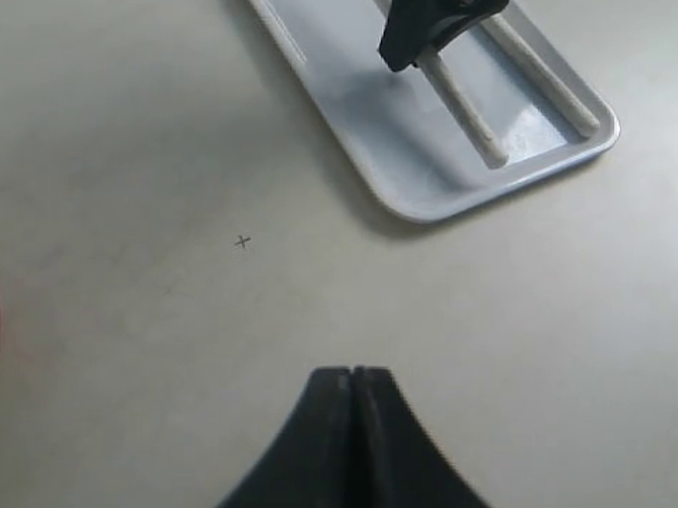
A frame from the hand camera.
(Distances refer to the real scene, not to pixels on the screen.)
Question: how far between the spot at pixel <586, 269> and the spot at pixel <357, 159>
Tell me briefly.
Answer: About 15.7 centimeters apart.

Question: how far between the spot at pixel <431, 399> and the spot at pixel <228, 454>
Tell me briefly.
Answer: About 10.8 centimeters apart.

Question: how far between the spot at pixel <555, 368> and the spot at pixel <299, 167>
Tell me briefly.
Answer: About 19.2 centimeters apart.

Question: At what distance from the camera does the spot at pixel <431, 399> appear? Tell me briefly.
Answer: The depth is 37.1 centimeters.

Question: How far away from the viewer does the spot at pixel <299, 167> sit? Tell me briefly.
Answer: 43.0 centimeters.

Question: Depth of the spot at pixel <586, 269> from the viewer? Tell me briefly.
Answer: 42.9 centimeters from the camera.

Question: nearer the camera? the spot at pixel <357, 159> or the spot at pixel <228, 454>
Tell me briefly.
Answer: The spot at pixel <228, 454> is in front.

